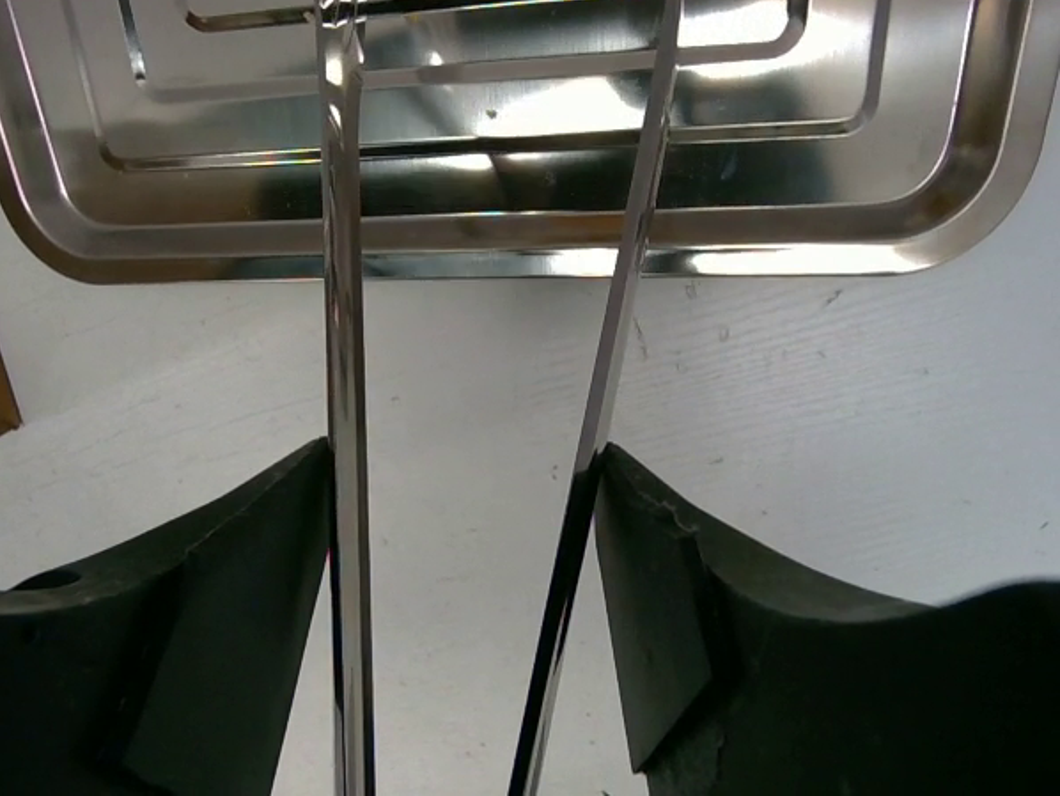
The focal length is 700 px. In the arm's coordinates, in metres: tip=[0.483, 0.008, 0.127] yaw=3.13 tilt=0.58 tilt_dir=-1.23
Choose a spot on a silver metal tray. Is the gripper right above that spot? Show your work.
Silver metal tray: at (865, 94)
Going straight down, the gripper lands at: (543, 325)
Offset right in the image ~ 0.093 m
Offset up in the image ~ 0.078 m
Image right, in the arm's axes = (cos(yaw), sin(yaw)) = (cos(3.13), sin(3.13)) = (-1.000, 0.012)
Image up, in the arm's axes = (-sin(yaw), cos(yaw)) = (-0.012, -1.000)
Move = offset right * image right + offset up * image up = 0.093 * (-1.000, 0.012) + 0.078 * (-0.012, -1.000) = (-0.094, -0.077) m
Target = tip + move = (0.483, 0.008) + (-0.094, -0.077) = (0.389, -0.069) m
Length of the move = sqrt((-0.094)**2 + (-0.077)**2) = 0.122 m
Lined up (within 0.02 m)? 0.122 >= 0.02, so no
